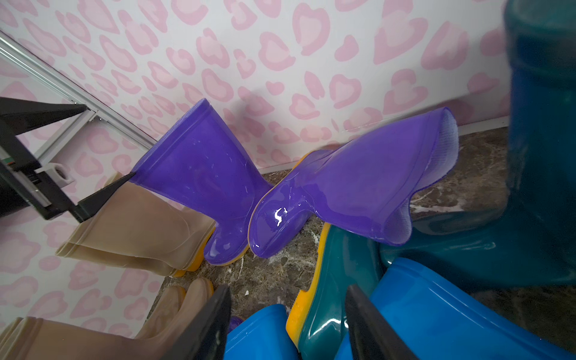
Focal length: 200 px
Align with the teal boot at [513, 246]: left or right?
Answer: right
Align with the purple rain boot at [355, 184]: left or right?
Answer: right
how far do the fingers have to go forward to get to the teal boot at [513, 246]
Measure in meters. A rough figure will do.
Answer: 0.07 meters
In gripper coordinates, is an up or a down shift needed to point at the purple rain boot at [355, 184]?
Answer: down
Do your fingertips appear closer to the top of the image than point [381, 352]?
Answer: yes
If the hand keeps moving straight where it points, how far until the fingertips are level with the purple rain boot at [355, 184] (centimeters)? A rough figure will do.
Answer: 16 centimeters
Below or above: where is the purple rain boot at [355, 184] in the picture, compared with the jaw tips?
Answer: above
